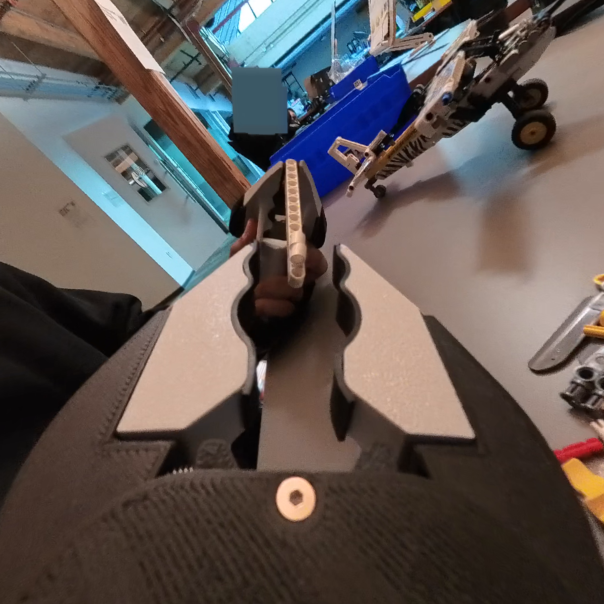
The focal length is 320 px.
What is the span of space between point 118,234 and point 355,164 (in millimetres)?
4375

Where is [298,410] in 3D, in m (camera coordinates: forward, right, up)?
(0.230, -0.003, -0.073)

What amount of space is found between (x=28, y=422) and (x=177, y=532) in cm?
29.9

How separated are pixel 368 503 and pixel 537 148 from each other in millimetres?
330

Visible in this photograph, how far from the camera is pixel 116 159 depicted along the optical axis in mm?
4361

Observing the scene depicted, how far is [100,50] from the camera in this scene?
62.24 inches

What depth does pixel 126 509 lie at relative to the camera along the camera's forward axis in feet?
0.167

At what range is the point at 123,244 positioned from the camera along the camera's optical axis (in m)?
4.048

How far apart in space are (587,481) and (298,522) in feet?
0.376

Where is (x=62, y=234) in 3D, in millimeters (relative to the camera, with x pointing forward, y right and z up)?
(3892, -2961, 857)

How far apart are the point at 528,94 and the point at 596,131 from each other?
0.101m

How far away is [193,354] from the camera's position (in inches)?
3.17

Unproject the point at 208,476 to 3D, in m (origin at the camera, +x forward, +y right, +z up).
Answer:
(0.055, -0.015, -0.028)

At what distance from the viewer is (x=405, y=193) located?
376 mm

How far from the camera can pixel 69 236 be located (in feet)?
12.852

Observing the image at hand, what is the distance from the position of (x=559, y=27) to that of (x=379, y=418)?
64.1 cm

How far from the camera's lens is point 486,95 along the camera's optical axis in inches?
11.04

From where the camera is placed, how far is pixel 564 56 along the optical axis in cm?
37.5
